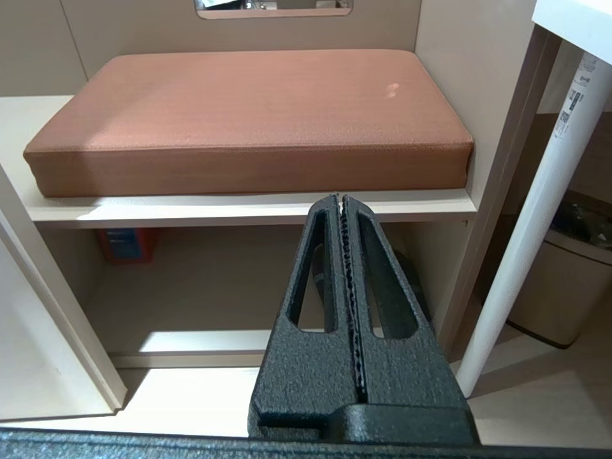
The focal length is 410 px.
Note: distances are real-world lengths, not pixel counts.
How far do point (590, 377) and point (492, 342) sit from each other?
359 mm

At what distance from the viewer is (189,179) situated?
0.638 m

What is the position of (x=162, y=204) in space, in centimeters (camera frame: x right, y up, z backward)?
(-22.8, 3.8, -64.0)

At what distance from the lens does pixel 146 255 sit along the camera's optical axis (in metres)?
1.040

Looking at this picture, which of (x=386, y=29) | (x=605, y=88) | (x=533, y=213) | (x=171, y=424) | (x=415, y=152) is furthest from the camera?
(x=386, y=29)

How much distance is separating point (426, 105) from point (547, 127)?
202 mm

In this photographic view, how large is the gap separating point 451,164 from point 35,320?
2.264ft

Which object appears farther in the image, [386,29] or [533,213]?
[386,29]

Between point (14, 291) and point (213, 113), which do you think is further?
point (213, 113)

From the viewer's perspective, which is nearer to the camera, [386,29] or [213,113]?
[213,113]

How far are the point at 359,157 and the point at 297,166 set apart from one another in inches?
3.74

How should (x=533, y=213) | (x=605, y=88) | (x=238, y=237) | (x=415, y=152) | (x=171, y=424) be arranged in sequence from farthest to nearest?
1. (x=238, y=237)
2. (x=171, y=424)
3. (x=415, y=152)
4. (x=533, y=213)
5. (x=605, y=88)

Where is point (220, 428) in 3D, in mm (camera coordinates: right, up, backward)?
(-169, -392, -793)

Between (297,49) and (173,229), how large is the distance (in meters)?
0.581

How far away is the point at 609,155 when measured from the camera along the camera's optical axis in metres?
1.183

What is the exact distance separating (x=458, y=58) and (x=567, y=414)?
0.718m

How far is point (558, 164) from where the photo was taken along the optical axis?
479 millimetres

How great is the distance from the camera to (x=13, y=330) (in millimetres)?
628

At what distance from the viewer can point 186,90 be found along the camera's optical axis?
758 mm

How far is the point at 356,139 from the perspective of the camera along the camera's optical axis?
2.016 ft

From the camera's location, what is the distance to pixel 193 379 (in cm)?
87.5

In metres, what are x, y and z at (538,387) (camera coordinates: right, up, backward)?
(0.487, -0.332, -0.850)

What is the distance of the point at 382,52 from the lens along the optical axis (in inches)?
36.28
